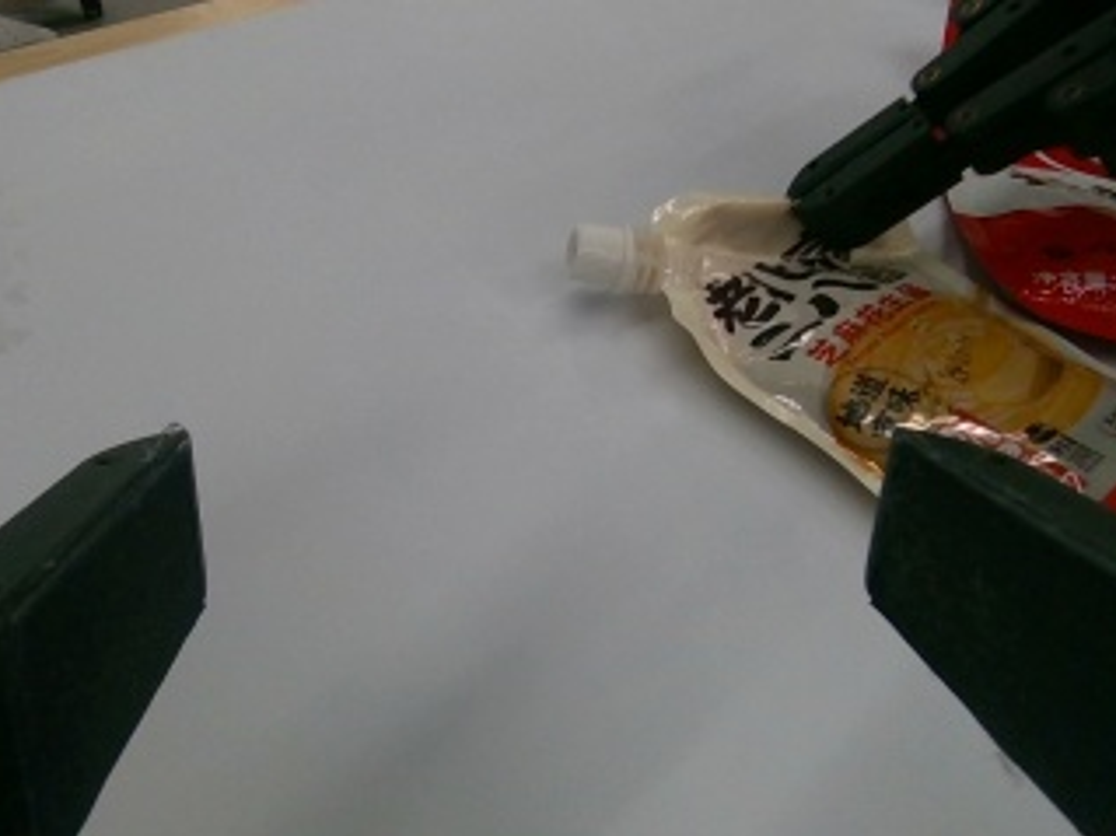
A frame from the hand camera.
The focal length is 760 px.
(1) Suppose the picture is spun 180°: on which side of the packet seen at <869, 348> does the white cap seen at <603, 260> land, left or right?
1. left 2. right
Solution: 2
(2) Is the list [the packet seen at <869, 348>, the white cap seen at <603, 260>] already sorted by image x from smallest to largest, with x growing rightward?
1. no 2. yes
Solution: 1
